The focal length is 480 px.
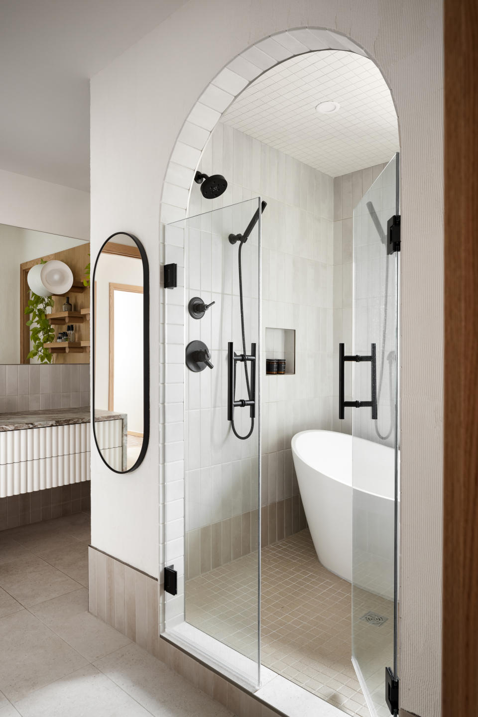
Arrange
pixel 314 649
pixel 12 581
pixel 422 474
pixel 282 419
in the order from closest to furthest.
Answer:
pixel 422 474, pixel 314 649, pixel 12 581, pixel 282 419

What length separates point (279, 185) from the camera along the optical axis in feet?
11.1

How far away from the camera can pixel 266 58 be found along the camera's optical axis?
172 cm

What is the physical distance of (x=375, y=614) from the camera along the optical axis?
160 cm

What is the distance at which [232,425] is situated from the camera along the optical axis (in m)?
1.82

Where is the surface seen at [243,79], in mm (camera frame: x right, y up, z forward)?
(16, 1076, 1831)

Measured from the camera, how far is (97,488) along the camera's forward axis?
7.77ft

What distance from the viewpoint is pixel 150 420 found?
82.0 inches

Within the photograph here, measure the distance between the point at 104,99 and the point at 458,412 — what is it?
240 cm

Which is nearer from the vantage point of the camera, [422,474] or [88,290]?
[422,474]

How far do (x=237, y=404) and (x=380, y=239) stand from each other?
78 cm

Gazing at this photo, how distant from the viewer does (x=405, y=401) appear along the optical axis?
1.21m

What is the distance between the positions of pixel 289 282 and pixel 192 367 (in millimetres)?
1711

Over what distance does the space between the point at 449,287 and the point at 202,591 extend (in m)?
1.82

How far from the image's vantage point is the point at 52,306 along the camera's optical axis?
383 centimetres

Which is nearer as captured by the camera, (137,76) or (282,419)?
(137,76)

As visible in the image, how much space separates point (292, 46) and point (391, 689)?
6.71 ft

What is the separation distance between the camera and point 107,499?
7.55ft

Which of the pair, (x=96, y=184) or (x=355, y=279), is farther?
(x=96, y=184)

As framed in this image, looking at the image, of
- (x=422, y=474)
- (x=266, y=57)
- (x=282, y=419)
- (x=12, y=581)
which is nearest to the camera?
(x=422, y=474)

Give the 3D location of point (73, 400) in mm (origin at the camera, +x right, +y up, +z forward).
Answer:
(-1418, -360, 4070)

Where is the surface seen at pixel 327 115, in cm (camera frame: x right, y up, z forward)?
(53, 147, 286)

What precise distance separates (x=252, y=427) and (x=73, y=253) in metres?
2.85
